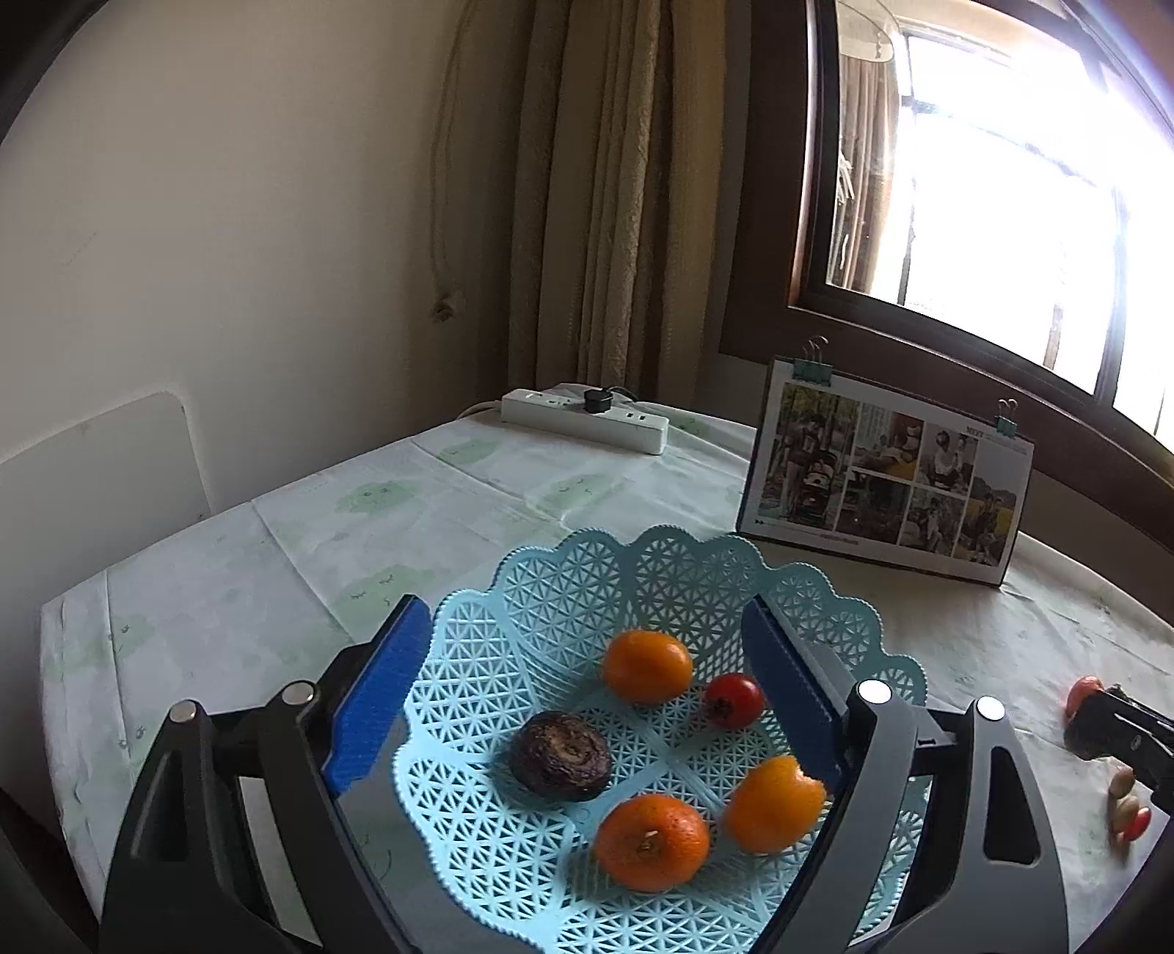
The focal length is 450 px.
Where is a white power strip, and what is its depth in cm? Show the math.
Location: (629, 428)
Opposite edges: (501, 400), (666, 435)
Span in pixels = sqrt((666 - 501)**2 + (435 - 400)**2) = 169 px
Real span ~ 19.0 cm
Distance = focal length * real span / span in pixels = 450 * 19.0 / 169 = 50.6 cm
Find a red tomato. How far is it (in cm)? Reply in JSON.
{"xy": [731, 700], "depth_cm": 17.7}
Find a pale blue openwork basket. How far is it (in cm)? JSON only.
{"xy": [515, 650], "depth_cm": 19.6}
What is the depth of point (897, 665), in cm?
16.0
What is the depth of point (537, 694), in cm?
19.1
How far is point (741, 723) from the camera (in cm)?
17.7
